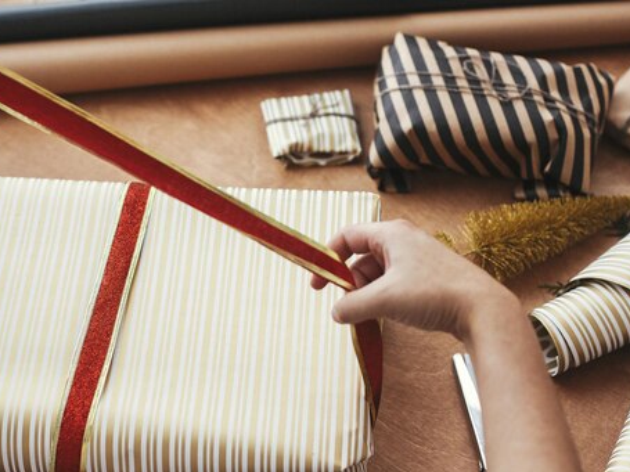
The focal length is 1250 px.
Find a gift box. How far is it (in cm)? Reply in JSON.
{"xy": [486, 118], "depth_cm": 120.4}
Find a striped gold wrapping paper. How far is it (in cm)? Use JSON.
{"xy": [615, 296], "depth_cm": 108.3}
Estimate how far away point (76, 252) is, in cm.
101.1
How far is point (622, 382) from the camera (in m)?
1.110
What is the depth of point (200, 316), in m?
0.990
